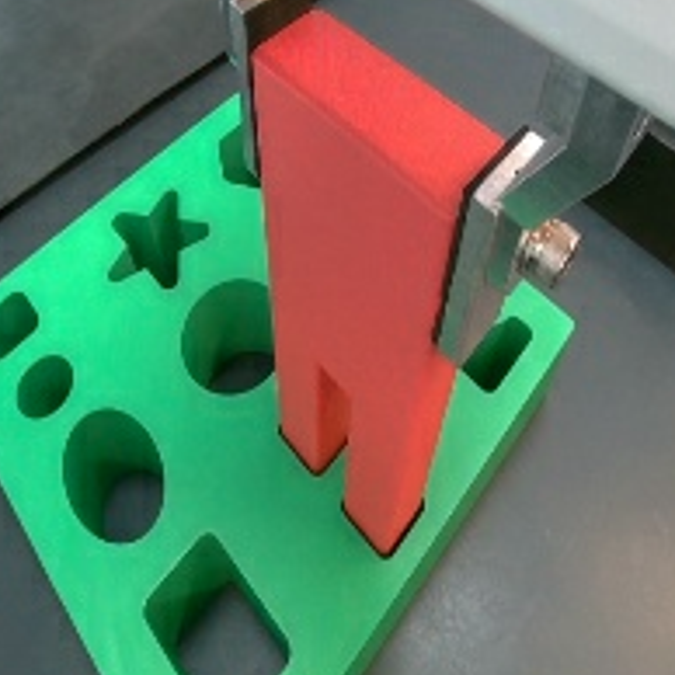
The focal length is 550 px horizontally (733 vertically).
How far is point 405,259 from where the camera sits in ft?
0.41

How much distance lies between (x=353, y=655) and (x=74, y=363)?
0.16 meters

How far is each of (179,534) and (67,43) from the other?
0.31 meters

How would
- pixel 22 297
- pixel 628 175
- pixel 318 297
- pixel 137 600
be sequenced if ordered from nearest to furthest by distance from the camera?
pixel 318 297, pixel 137 600, pixel 22 297, pixel 628 175

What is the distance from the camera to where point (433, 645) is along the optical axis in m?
0.24

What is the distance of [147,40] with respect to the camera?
1.386 feet

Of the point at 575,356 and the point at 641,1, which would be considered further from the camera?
the point at 575,356

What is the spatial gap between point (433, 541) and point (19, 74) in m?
0.37

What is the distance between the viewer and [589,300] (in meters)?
0.33

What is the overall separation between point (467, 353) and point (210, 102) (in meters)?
0.36

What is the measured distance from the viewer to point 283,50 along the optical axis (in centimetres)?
13.3

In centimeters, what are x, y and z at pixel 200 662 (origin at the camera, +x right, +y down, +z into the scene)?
(-6.2, 11.0, 24.2)

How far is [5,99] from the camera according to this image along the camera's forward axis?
374mm

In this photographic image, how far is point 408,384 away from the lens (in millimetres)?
148

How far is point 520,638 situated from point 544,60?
34.8cm

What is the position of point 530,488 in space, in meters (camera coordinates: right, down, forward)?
(0.098, 0.058, 0.277)

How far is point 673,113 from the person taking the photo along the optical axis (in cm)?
6.4

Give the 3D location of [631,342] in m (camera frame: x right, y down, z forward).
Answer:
(0.170, 0.002, 0.316)

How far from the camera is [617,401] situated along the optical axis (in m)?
0.30

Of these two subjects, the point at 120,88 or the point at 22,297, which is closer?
the point at 22,297

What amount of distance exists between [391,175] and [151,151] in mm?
334

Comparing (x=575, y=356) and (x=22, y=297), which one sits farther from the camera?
(x=575, y=356)

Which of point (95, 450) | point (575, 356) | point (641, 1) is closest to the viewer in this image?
point (641, 1)
